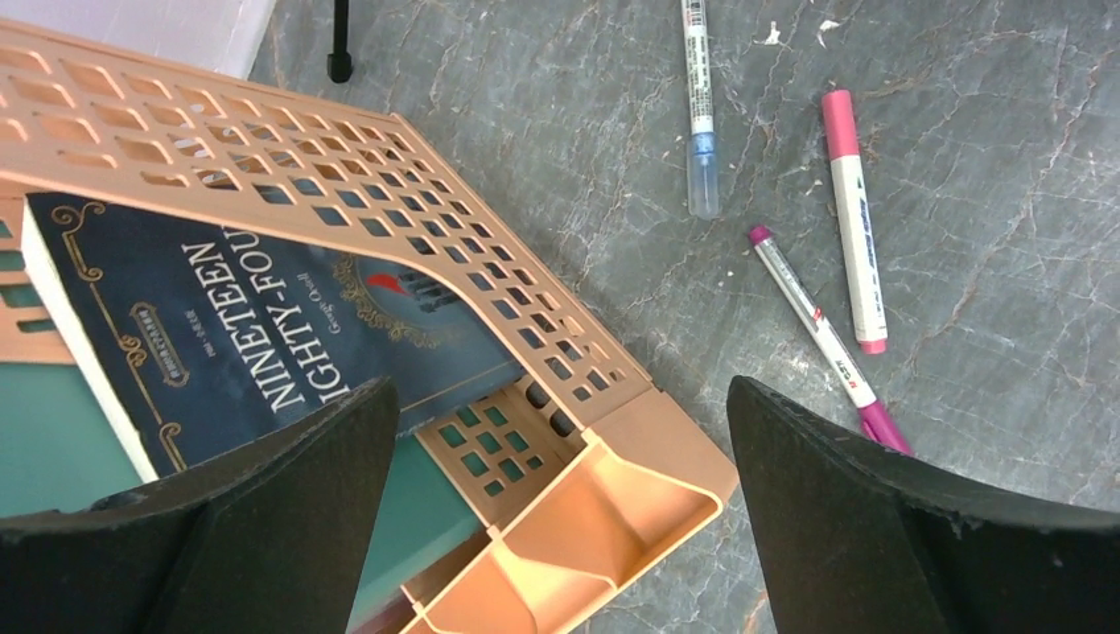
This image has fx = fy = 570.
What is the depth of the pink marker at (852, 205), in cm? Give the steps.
Real size ~ 12.1 cm
Edges: (835, 91), (874, 353)
Apparent size = sqrt((874 - 835)**2 + (353 - 91)**2) = 265 px
Distance = focal length * real size / apparent size = 570 * 12.1 / 265 = 26.0 cm
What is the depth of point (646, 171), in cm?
31.7
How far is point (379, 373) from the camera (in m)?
0.264
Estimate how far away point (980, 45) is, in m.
0.240
